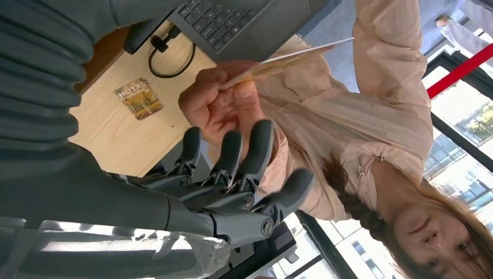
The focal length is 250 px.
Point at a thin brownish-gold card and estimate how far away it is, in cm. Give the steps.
Position in the image: (136, 95)
Edges: (127, 107), (151, 91)
Size in pixels = √((151 − 127)² + (107 − 91)²) = 29 px
True size ≈ 5.2 cm
Distance = focal length × true size / size in pixels = 250 × 5.2 / 29 = 44.8 cm
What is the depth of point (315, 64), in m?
0.728
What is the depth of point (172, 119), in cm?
54.8
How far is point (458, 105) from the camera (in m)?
2.697
